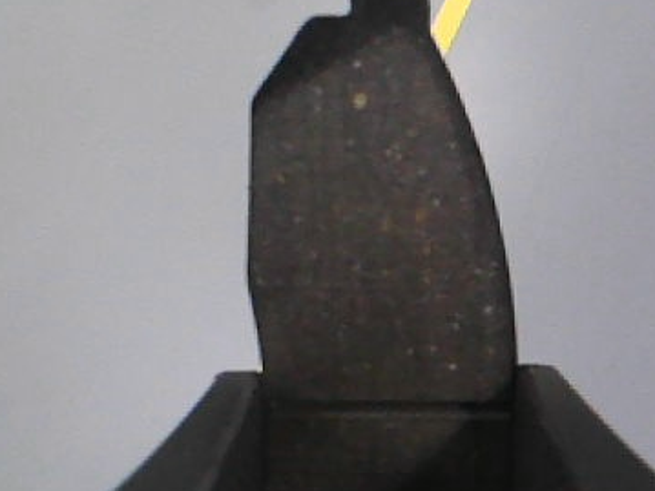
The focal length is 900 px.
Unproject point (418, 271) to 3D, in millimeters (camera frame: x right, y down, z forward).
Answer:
(12, 3, 119)

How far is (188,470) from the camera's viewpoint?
0.09 metres

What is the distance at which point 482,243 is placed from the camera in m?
0.12

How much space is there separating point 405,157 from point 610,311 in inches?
48.10

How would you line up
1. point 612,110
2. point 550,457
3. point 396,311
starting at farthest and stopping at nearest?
point 612,110
point 396,311
point 550,457

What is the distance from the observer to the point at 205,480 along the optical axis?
3.51 inches

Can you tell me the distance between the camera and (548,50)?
65.08 inches

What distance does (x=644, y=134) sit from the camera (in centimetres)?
147.5

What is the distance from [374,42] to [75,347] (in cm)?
133.3

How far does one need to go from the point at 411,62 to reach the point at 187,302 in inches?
51.27

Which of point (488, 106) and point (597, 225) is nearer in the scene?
point (597, 225)

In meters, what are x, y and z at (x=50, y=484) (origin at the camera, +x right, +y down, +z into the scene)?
(-0.366, 0.317, 1.248)

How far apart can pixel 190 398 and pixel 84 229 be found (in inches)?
11.37

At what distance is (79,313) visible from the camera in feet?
4.57

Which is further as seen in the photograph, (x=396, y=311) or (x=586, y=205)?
(x=586, y=205)

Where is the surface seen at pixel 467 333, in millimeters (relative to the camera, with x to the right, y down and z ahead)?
(19, 12, 121)

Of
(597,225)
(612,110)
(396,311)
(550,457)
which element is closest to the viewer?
(550,457)

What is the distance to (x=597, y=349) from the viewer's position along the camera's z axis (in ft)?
4.05

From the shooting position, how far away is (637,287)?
1286mm

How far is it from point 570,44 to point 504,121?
0.781 feet

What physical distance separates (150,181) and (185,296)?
7.62 inches

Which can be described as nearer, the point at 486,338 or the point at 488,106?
the point at 486,338

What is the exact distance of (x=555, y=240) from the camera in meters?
1.37
